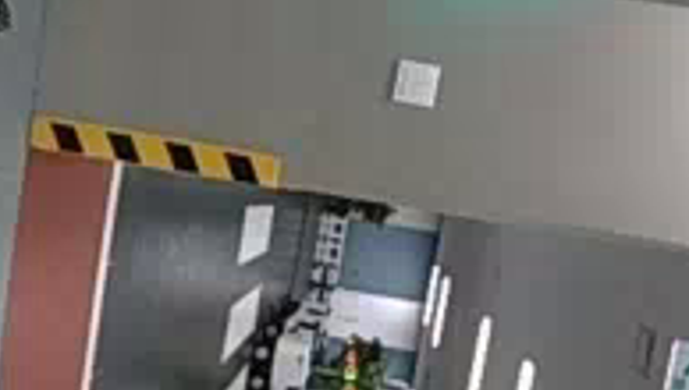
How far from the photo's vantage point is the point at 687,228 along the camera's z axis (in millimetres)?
2228

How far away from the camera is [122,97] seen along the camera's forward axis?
7.409ft

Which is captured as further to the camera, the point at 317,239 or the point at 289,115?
the point at 317,239

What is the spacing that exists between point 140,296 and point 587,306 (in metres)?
2.920

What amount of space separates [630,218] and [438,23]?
2.541 ft

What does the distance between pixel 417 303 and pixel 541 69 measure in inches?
210.82

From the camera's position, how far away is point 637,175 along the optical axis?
2231 millimetres

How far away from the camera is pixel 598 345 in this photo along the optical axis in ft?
15.446

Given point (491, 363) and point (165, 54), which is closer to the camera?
point (165, 54)

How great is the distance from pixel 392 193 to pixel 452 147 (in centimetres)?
21.5

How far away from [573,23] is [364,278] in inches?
210.72

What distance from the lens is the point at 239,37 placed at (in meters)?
2.255

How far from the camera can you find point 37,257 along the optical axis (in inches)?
110.99

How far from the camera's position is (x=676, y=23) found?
223.5 cm

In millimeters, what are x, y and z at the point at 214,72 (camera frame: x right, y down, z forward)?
(-382, -356, 2255)

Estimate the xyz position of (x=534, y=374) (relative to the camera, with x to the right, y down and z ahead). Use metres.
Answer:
(1.454, 1.391, 5.963)

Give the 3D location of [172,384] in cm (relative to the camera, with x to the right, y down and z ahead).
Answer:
(-100.3, 110.5, 434.3)

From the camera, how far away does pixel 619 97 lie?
2.233 metres

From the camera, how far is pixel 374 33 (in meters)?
2.250

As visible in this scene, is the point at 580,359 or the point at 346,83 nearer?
the point at 346,83

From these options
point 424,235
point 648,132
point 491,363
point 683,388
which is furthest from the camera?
point 424,235

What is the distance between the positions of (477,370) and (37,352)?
4530 millimetres

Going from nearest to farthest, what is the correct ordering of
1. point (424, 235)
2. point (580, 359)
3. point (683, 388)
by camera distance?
point (683, 388)
point (580, 359)
point (424, 235)
